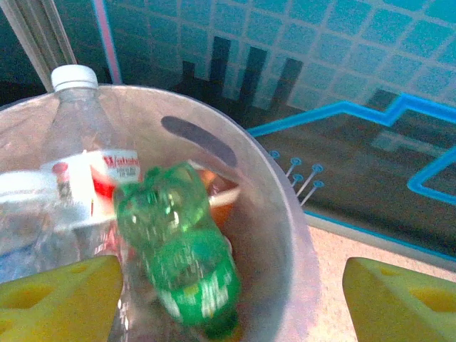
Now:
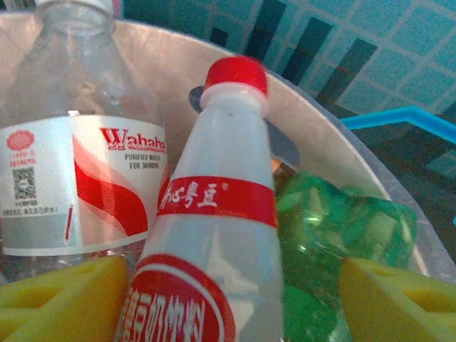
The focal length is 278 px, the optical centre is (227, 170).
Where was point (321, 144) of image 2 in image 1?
[246, 148]
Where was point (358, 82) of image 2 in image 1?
[298, 87]
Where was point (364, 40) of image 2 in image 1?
[292, 58]
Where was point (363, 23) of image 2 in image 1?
[288, 47]
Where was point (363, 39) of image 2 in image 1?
[291, 58]
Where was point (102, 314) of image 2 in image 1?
on the gripper
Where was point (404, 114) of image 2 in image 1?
[340, 107]
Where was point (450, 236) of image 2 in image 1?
[410, 198]
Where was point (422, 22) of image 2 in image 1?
[328, 43]
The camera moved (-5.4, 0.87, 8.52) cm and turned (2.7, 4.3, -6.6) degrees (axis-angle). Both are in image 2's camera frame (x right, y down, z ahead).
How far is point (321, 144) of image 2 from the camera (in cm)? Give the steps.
Same point in image 1: (246, 148)
Lens distortion: small
Without the rotation = (246, 148) rotated by (-2.7, -4.3, 6.6) degrees = (227, 162)
Shift in x = 227 − 321 = -94 px
Pixels from centre = 227 − 227 = 0 px
Depth = (focal length × move right − pixels from centre × move ahead) ÷ shift = (278 × (-5.4) − 0 × 8.52) ÷ (-94) = (-1501.2 − 0) ÷ (-94) = -1501.2 ÷ (-94) = 16.0 cm
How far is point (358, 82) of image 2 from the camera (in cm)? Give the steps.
Same point in image 1: (298, 87)
Lens distortion: small
Without the rotation = (298, 87) rotated by (-2.7, -4.3, 6.6) degrees = (283, 110)
Shift in x = 283 − 358 = -75 px
Pixels from centre = 283 − 227 = 56 px
Depth = (focal length × move right − pixels from centre × move ahead) ÷ shift = (278 × (-5.4) − 56 × 8.52) ÷ (-75) = (-1501.2 − 477.12) ÷ (-75) = -1978.32 ÷ (-75) = 26.4 cm
